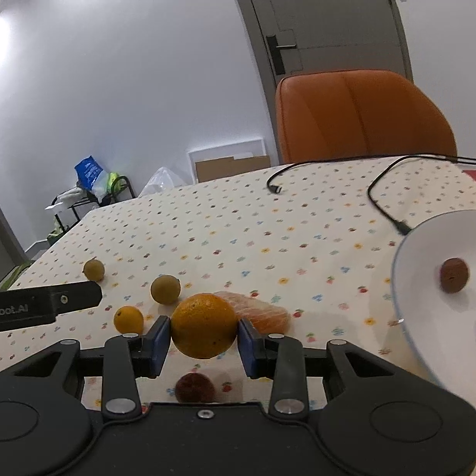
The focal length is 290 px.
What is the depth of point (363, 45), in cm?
104.7
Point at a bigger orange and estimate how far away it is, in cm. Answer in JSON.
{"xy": [202, 320], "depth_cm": 12.4}
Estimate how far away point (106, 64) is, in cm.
143.0
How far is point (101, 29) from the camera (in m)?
1.286
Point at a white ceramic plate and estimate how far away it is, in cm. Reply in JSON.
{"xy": [442, 327], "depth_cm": 13.6}
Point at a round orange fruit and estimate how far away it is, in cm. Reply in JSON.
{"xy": [128, 317], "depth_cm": 21.9}
